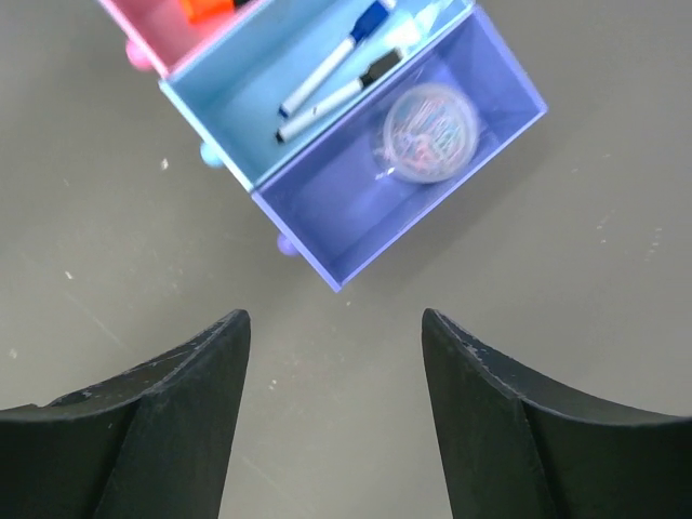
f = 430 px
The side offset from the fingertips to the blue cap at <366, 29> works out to 0.7 in right.
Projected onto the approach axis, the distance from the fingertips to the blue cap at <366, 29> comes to 9.3 in.
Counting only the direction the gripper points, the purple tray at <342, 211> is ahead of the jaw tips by 6.0 in.
